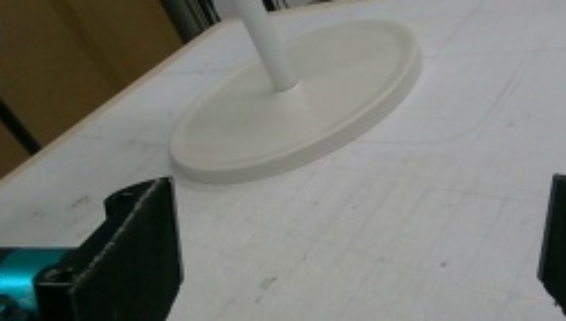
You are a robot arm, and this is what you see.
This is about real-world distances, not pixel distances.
Q: Length of the straight line joining pixel x=241, y=149 and pixel x=243, y=131?
A: Approximately 26 millimeters
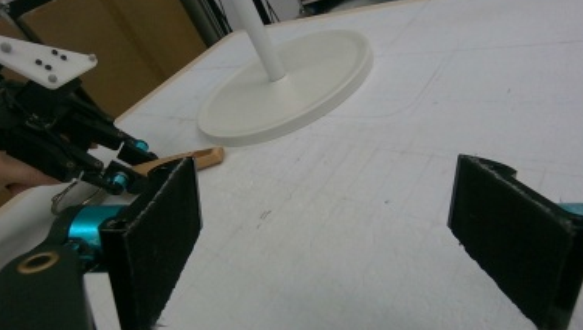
Q: Length of the straight line joining pixel x=269, y=292 and pixel x=514, y=309?
A: Approximately 115 millimeters
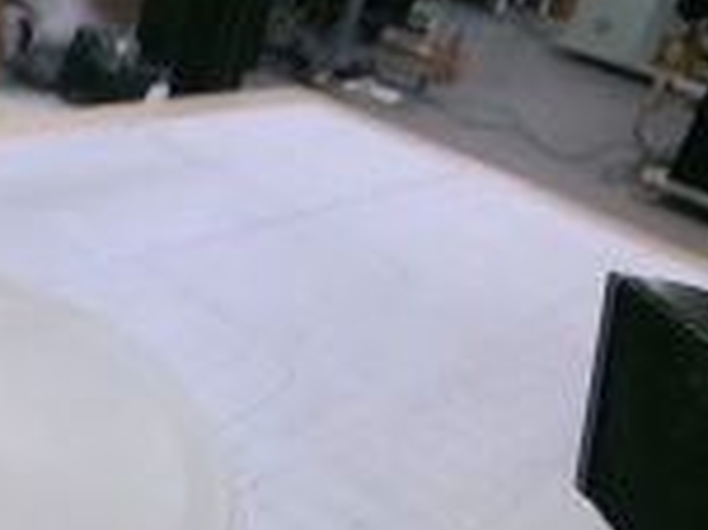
Q: Length of the straight line joining pixel x=274, y=147 and pixel x=124, y=297?
A: Approximately 251 millimeters
